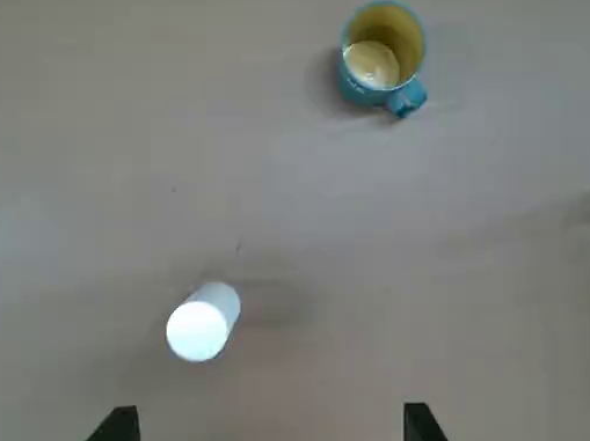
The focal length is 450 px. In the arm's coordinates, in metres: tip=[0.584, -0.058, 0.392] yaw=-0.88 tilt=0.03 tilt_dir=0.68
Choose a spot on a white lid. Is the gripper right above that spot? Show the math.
White lid: pixel (197, 331)
Going straight down, the gripper lands at: (294, 267)
Offset right in the image ≈ -0.089 m
Offset up in the image ≈ -0.045 m
Image right, in the arm's axes = (cos(yaw), sin(yaw)) = (cos(-0.88), sin(-0.88)) = (0.637, -0.771)
Image up, in the arm's axes = (-sin(yaw), cos(yaw)) = (0.771, 0.637)
Move = offset right * image right + offset up * image up = -0.089 * (0.637, -0.771) + (-0.045) * (0.771, 0.637) = (-0.091, 0.040) m
Target = tip + move = (0.584, -0.058) + (-0.091, 0.040) = (0.493, -0.018) m
Length of the move = sqrt((-0.091)^2 + 0.040^2) = 0.099 m
Lined up (within 0.02 m)? 0.099 >= 0.02, so no
